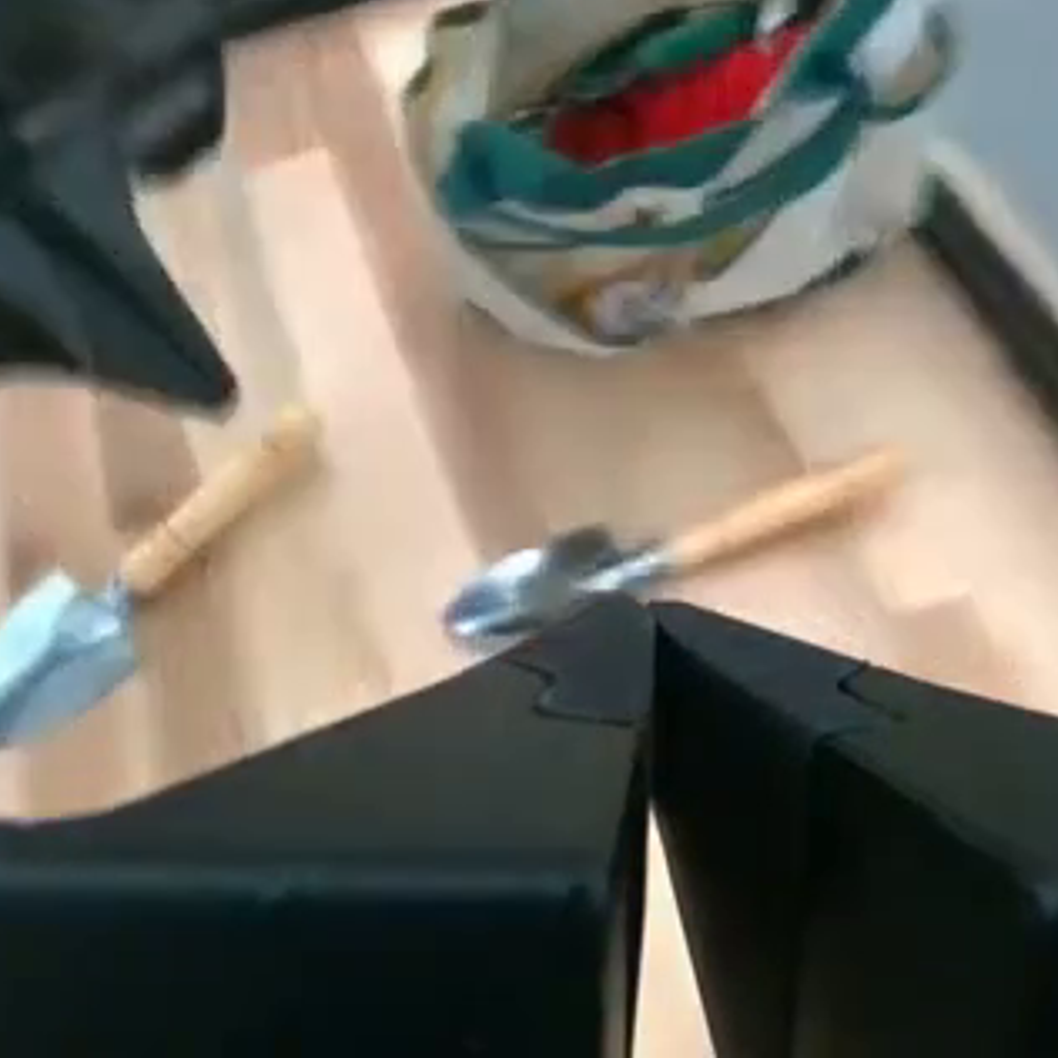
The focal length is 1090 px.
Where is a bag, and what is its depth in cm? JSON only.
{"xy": [621, 249], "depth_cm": 36.0}
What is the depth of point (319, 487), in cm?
43.1
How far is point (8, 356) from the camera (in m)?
0.274
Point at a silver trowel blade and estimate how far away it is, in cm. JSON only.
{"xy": [55, 654], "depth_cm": 39.2}
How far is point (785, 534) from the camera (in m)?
0.405
